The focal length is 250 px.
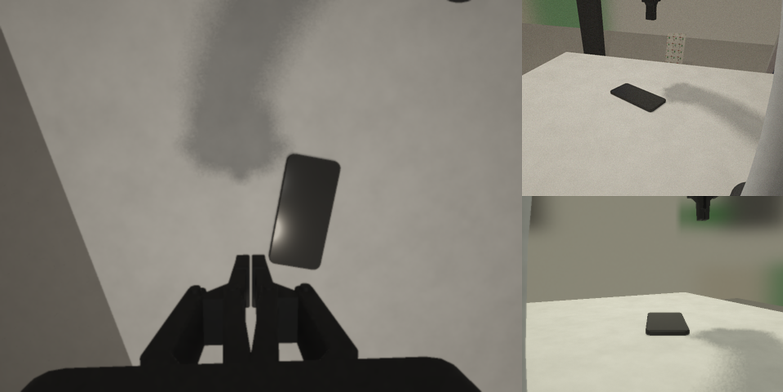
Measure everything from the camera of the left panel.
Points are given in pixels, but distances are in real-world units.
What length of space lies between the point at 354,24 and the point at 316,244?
11.17 inches

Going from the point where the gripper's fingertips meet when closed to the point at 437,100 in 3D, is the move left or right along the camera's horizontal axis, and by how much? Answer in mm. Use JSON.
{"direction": "right", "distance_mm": 236}

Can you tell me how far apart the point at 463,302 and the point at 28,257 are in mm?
1636

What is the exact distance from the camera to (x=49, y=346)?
125.1 centimetres

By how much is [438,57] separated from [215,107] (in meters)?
0.29

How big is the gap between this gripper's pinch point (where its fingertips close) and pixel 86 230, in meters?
0.29

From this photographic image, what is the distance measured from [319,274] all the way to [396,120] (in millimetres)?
230

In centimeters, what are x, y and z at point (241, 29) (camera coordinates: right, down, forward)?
(-2.5, -20.6, 31.2)

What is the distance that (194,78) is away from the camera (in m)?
0.32

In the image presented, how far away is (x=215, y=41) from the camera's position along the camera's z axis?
0.31 meters

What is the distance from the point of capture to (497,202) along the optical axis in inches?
13.56

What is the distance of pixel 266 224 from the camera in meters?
0.34

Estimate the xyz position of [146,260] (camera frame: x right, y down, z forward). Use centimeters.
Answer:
(-15.5, 8.8, 34.0)

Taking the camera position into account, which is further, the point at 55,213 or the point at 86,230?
the point at 55,213

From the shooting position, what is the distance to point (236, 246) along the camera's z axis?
0.34 m

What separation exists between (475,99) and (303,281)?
0.33m

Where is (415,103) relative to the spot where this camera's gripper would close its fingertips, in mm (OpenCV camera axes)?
(207, -164, 181)

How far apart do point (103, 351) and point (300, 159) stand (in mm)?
1506

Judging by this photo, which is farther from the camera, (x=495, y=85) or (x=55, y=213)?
(x=55, y=213)

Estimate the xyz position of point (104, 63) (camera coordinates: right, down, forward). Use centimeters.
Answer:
(-19.4, -16.4, 31.1)

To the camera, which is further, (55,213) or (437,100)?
(55,213)

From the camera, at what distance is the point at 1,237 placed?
1.19 metres

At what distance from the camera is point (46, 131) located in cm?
31.8

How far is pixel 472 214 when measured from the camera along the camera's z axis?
0.34 m
